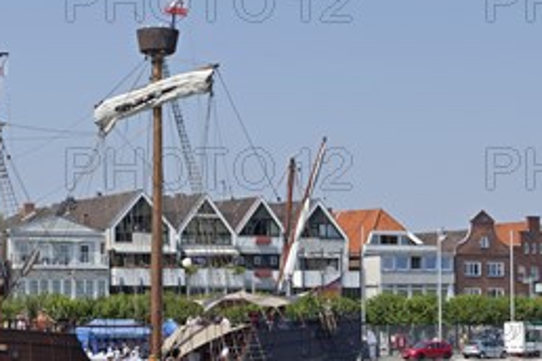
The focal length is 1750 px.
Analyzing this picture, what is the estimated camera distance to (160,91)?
77.3m

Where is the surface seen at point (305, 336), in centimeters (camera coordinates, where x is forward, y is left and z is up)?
(7154, -142, -641)

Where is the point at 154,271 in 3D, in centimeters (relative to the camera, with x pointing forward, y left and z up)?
(7405, 494, -387)

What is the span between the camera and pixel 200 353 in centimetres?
7090

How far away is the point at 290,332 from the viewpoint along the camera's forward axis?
232ft

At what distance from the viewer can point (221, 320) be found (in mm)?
70563

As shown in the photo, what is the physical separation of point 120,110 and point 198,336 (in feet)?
43.9

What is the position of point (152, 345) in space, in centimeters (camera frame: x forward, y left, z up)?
(7266, 494, -686)

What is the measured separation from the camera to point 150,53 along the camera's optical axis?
78.2m

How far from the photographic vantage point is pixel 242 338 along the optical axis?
70.2m

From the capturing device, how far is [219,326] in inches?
2763

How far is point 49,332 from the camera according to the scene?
6537 centimetres

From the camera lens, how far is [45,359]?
65033 millimetres
